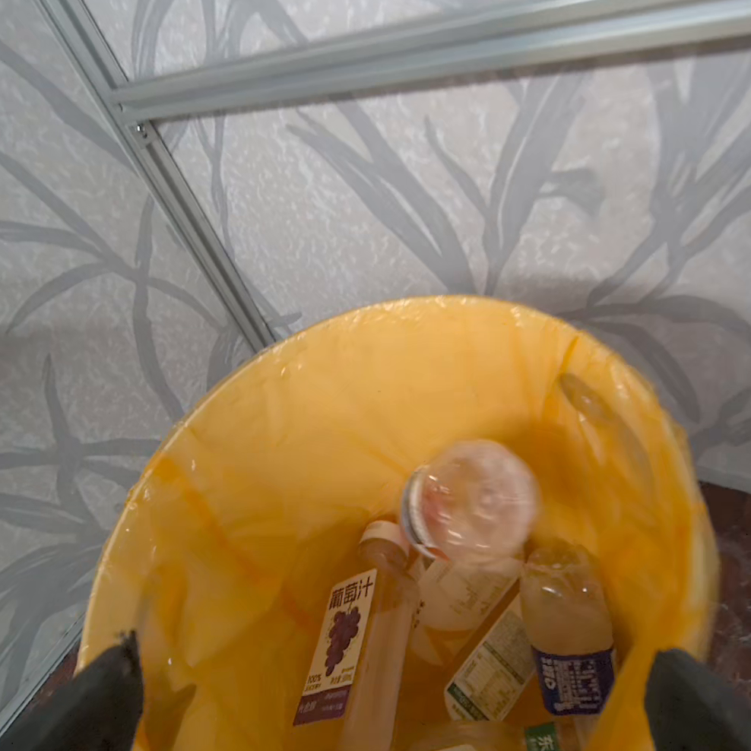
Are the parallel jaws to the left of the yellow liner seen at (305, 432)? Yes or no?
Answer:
No.
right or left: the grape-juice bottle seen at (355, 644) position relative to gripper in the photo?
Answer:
left
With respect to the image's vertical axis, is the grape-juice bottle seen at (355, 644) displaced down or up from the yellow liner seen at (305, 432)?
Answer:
down
